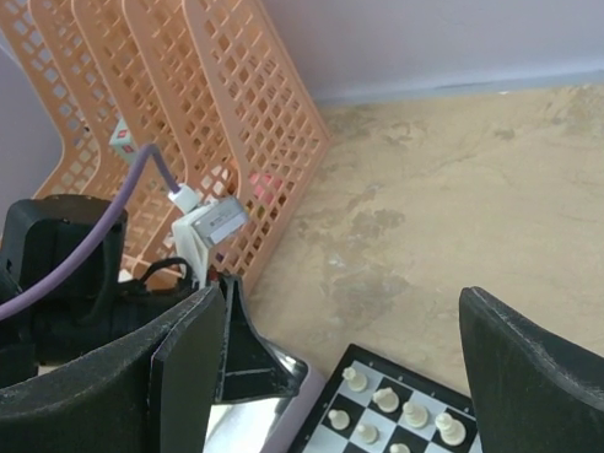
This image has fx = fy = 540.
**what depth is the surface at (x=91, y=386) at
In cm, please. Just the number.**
8.2

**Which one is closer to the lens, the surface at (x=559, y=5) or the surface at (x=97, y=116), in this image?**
surface at (x=559, y=5)

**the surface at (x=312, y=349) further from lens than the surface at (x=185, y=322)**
Yes

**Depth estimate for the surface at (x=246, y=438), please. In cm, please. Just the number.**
50.3

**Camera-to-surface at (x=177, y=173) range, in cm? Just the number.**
70.8

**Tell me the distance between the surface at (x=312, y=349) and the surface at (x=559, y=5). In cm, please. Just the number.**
44.3

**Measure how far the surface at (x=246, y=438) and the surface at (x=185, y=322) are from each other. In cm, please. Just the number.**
42.8

